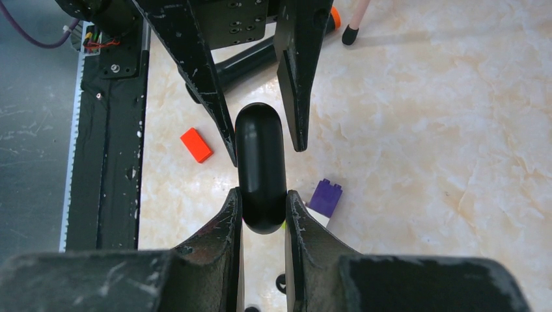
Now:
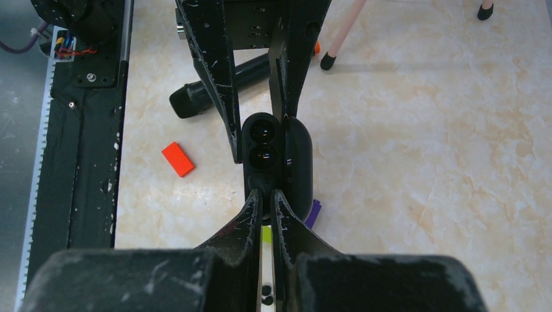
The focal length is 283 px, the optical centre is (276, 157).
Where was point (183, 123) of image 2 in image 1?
[201, 108]
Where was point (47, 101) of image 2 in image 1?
[78, 94]
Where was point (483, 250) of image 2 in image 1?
[540, 243]
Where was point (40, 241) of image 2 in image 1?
[75, 224]
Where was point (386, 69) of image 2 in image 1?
[418, 39]
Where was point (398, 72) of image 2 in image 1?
[432, 41]
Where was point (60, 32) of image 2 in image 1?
[89, 27]
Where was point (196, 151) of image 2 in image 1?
[214, 136]
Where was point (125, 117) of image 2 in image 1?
[146, 106]
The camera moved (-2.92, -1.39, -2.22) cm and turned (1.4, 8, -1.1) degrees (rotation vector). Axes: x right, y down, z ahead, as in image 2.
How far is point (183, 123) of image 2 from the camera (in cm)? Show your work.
Same point in image 1: (201, 108)
Lens distortion: small
Corrected for the turn = (201, 108) rotated by (-1.4, -8, 1.1) degrees = (158, 111)
Shift in x = 158 - 183 = -25 px
Pixels from centre = 158 - 276 = -118 px
Depth = (focal length * move right - pixels from centre * move ahead) / shift = (283 * (-2.92) - (-118) * (-2.22)) / (-25) = (-826.36 - 261.96) / (-25) = -1088.32 / (-25) = 43.5 cm
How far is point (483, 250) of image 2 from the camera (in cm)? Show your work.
Same point in image 1: (540, 243)
Lens distortion: small
Corrected for the turn = (540, 243) rotated by (-1.4, -8, 1.1) degrees = (474, 245)
Shift in x = 474 - 483 = -9 px, too small to triangulate
Depth by eye ~ 40.0 cm
